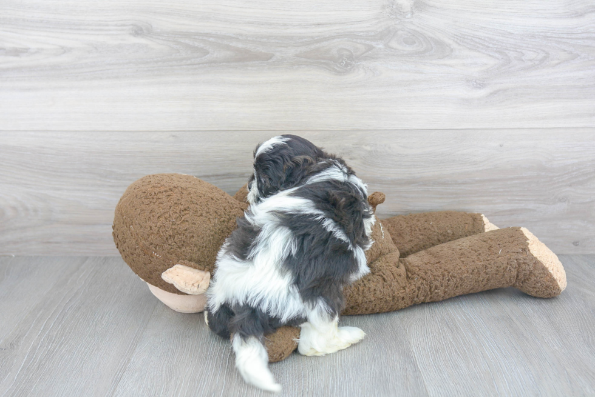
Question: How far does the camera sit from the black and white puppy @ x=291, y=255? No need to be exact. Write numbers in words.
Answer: Sixty-two centimetres

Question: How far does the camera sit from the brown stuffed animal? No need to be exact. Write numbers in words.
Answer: Seventy-five centimetres

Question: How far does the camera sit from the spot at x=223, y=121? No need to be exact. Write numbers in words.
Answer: Eighty-three centimetres

